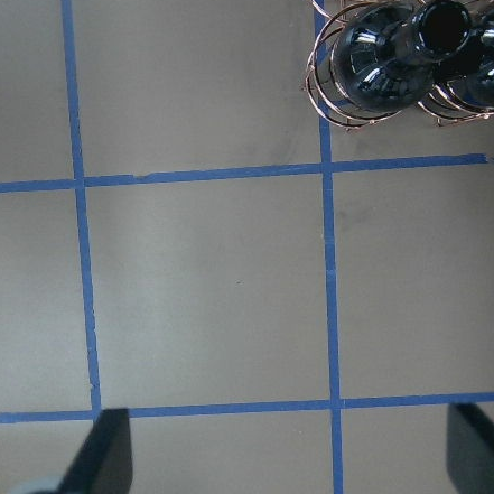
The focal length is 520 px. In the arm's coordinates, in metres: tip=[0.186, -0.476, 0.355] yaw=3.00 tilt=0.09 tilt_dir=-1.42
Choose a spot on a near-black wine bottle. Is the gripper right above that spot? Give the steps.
Near-black wine bottle: at (376, 68)
Where the gripper would land: (269, 274)
Error right in the image ~ 0.068 m
Error up in the image ~ 0.150 m
Image right, in the arm's axes = (cos(yaw), sin(yaw)) = (cos(3.00), sin(3.00)) = (-0.990, 0.141)
Image up, in the arm's axes = (-sin(yaw), cos(yaw)) = (-0.141, -0.990)
Move = error right * image right + error up * image up = 0.068 * (-0.990, 0.141) + 0.150 * (-0.141, -0.990) = (-0.088, -0.139) m
Goal = tip + move = (0.186, -0.476) + (-0.088, -0.139) = (0.098, -0.615) m
Length of the move = sqrt((-0.088)**2 + (-0.139)**2) = 0.165 m
Lined up (within 0.02 m)? 0.165 >= 0.02, so no
